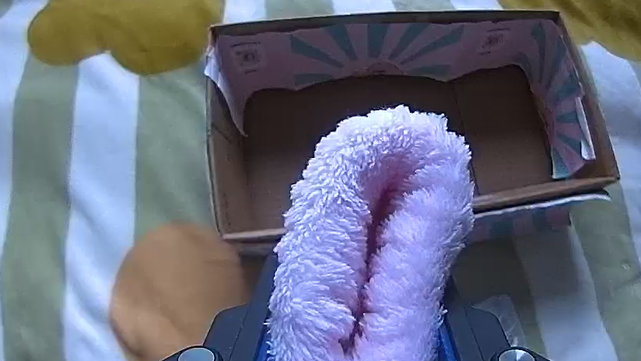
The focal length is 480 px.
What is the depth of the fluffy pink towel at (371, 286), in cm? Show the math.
Physical span ≈ 3.2 cm
Edge pixels: (278, 262), (441, 304)
Span in pixels = √((441 − 278)² + (304 − 262)²) = 168 px
Distance = focal length × physical span ÷ span in pixels = 480 × 3.2 ÷ 168 = 9.1 cm
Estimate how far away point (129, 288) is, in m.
0.332
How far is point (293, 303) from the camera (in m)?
0.084
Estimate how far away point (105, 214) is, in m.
0.353
